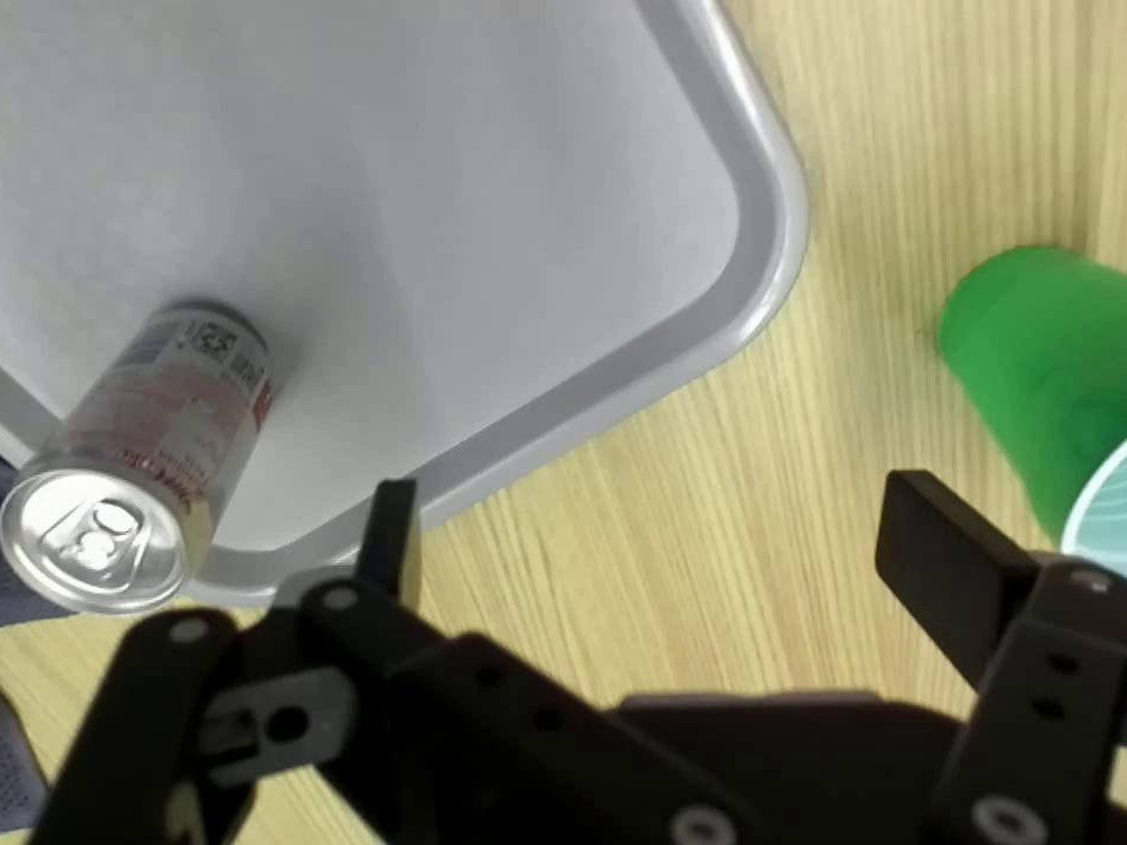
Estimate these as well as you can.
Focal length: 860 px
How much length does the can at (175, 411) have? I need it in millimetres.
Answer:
close to 114mm
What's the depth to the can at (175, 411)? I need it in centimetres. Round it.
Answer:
It's roughly 26cm from the lens.
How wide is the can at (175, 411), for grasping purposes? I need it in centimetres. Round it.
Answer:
It measures about 5cm.
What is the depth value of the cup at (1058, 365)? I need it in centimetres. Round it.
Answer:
Approximately 25cm.
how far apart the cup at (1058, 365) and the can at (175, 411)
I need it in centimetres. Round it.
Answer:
About 26cm.
